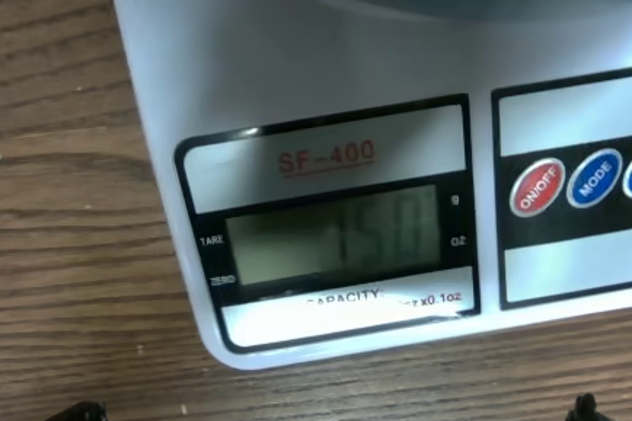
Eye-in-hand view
**Question:** How far away from the viewer does the display sit?
Options: 101 centimeters | 12 centimeters | 49 centimeters | 24 centimeters
**Answer:** 12 centimeters

**Question:** How wide does the display measure? A rough figure will do.
**Answer:** 2 centimeters

**Question:** What is the maximum extent of the display?
Options: 2 centimeters | 5 centimeters | 11 centimeters | 1 centimeter
**Answer:** 5 centimeters

